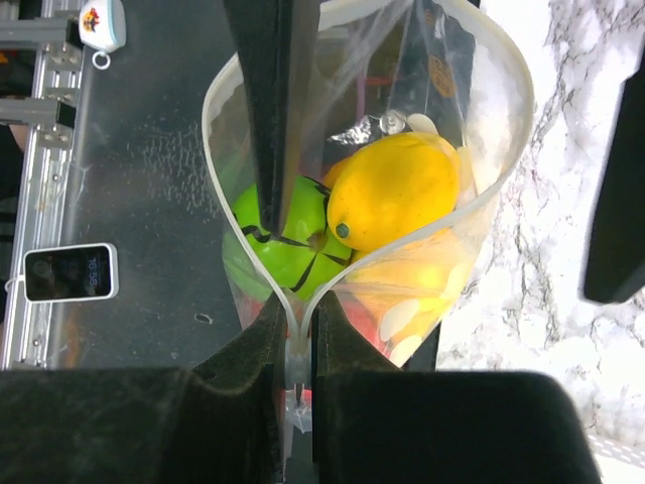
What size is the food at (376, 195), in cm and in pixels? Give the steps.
Real size ≈ 7.3 cm
Opposite edges: (328, 220), (456, 155)
Size in the image = √((456 − 328)² + (220 − 155)²) = 144 px
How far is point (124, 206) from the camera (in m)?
0.550
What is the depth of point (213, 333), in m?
0.507
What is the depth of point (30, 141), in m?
0.579
